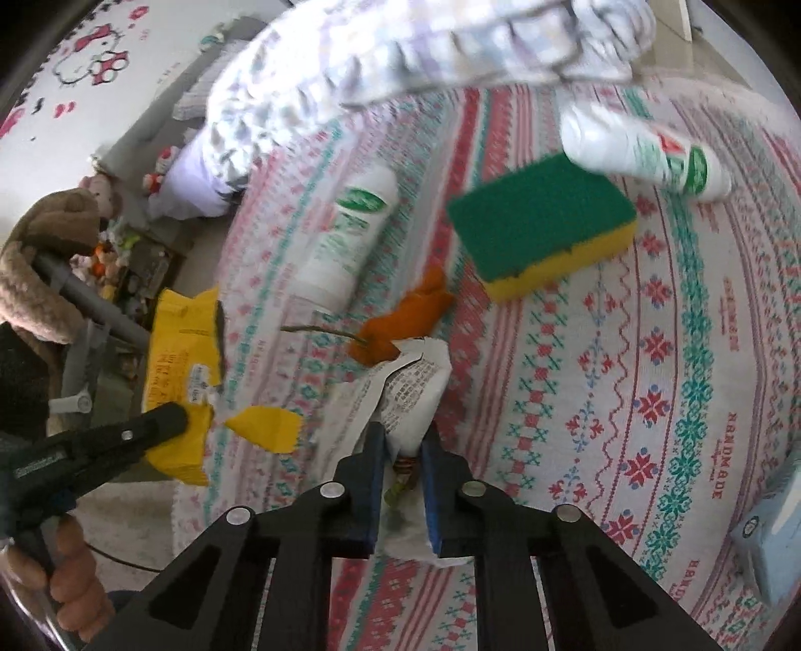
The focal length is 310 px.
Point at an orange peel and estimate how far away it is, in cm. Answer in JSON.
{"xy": [401, 321], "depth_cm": 15.6}
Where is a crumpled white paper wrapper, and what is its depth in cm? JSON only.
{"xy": [411, 396], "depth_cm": 11.8}
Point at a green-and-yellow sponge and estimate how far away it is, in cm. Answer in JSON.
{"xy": [541, 221], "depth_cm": 11.9}
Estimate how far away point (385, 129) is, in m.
0.247
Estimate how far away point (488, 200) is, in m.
0.135
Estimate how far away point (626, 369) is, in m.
0.111
